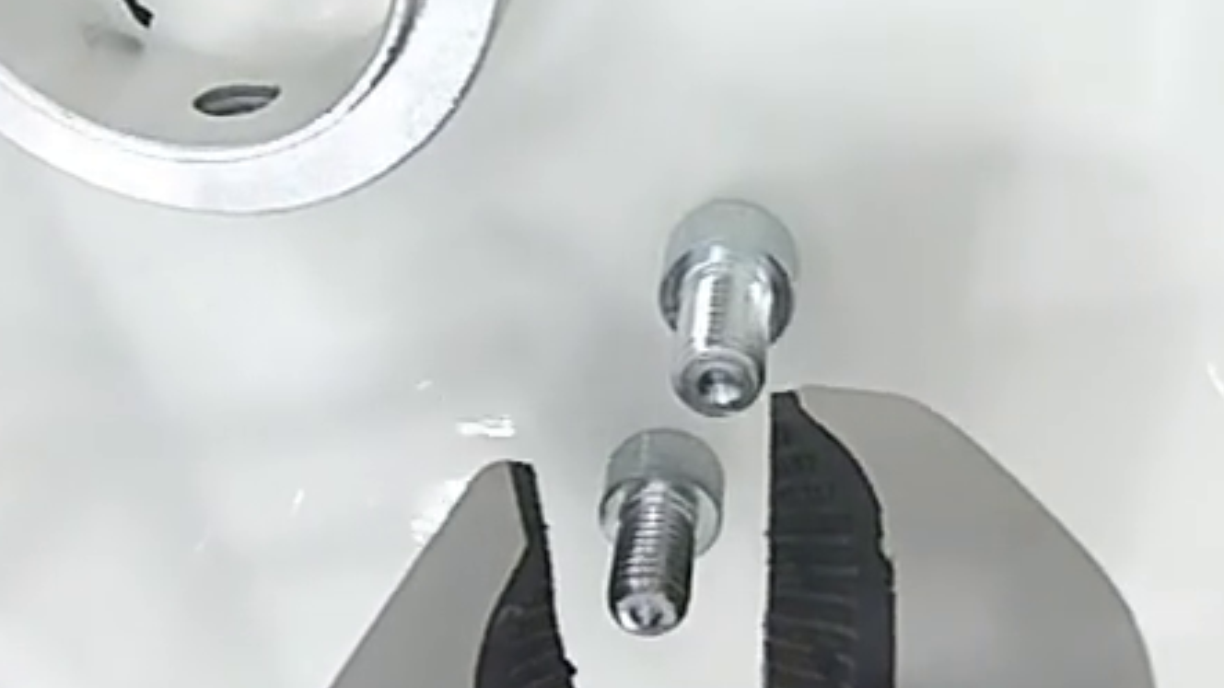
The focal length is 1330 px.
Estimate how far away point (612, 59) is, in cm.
11.2
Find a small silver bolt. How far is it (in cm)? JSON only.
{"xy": [725, 288], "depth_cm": 11.8}
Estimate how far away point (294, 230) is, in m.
0.123
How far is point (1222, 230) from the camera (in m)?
0.121
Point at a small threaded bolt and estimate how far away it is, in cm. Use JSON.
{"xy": [664, 482], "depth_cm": 13.5}
